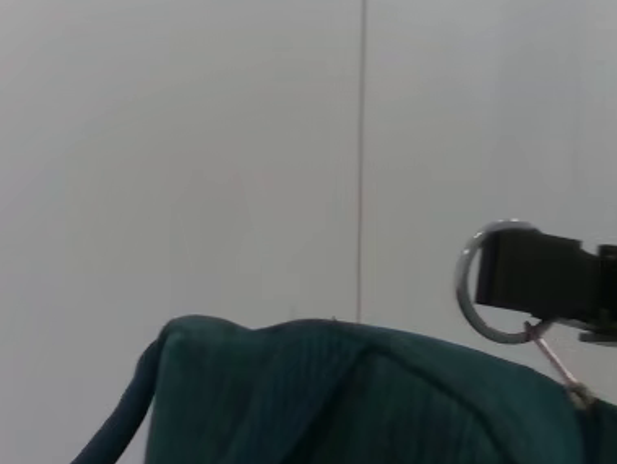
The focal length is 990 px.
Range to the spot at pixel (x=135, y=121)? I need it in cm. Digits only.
48.9
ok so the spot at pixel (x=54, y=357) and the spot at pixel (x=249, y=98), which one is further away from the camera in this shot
spot at pixel (x=249, y=98)
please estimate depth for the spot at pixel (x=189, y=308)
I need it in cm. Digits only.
52.1
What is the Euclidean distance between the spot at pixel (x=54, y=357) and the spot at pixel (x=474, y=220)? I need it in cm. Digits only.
40.5
